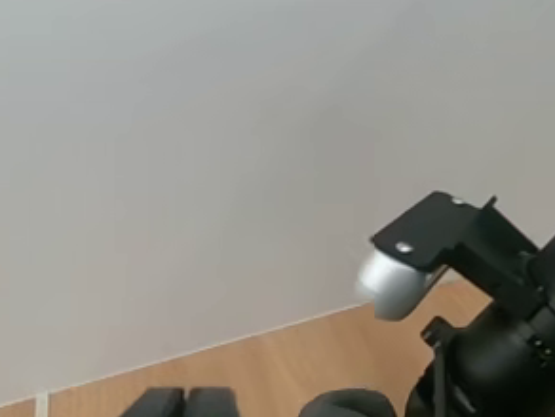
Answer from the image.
**Tell me how far it is between pixel (16, 147) and pixel (160, 193). Measure in inches. Format: JSON**
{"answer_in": 4.4}

**how far past pixel (16, 147) is pixel (82, 317), depth-wise
Measure in inches. Format: JSON**
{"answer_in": 3.3}

**Which has more distance from the camera: pixel (160, 193) or pixel (540, 345)? Format: JSON**
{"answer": "pixel (160, 193)"}

**I'd like the distance from the camera to pixel (78, 368). Measure in inches. Format: JSON**
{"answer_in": 25.4}

**Please report the distance between the lens and pixel (164, 326). Measure in inches. Format: JSON**
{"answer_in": 25.2}

**Find out if pixel (88, 339) is farther than 60 inches from the camera
Format: JSON**
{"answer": false}

**Distance of pixel (164, 326) relative to pixel (78, 368)? Measure in inches. Format: JSON**
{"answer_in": 3.4}

